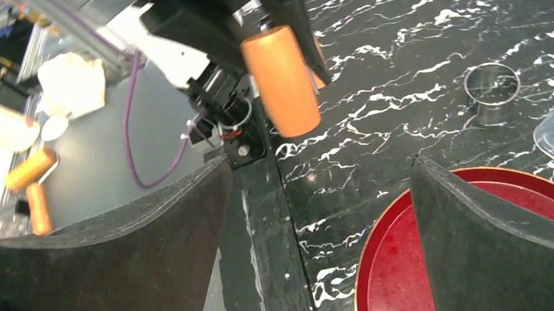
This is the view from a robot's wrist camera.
Question: Tell me whether the red plate seen at (392, 288) is left or right of the end effector. Tell me briefly.
Answer: I'm going with right.

Question: The light-brown wooden cylindrical roller seen at (278, 69), left of the hand or right of it? Tell me briefly.
Answer: Left, no doubt.

Question: How far should the end effector advance along its axis to be level with the red plate seen at (392, 288)? Tell me briefly.
Answer: 3.3 centimeters in the pointing direction.

